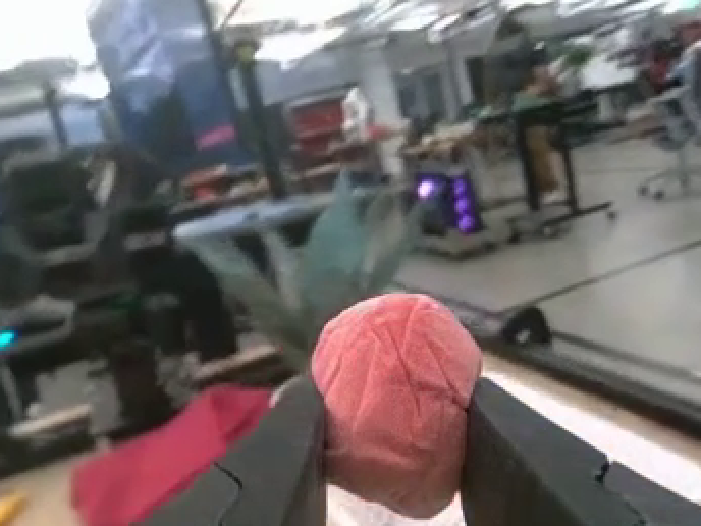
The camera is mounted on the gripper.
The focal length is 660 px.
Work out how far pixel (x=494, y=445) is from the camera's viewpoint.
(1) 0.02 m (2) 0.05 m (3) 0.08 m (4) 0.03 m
3
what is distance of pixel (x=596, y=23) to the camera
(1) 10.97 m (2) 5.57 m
2
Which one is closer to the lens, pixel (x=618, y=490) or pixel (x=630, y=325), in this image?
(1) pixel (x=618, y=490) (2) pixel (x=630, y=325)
1
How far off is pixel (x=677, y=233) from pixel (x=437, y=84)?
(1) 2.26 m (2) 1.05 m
1
